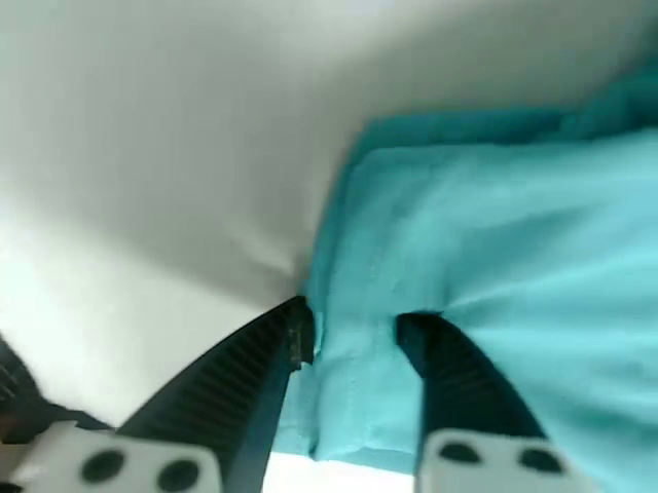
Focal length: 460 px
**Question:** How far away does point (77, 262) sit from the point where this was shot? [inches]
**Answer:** 4.0 inches, roughly.

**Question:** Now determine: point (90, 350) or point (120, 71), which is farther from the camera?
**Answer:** Point (90, 350) lies farther out.

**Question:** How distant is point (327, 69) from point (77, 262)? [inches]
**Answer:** Roughly 2.8 inches in a straight line.

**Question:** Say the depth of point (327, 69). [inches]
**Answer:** 2.7 inches or so.

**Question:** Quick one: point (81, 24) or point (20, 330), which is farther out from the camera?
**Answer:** Point (20, 330) is more distant.

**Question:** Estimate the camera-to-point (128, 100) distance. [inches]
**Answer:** It's about 2.9 inches away.

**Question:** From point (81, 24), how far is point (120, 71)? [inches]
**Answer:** About 0.3 inches, straight-line.

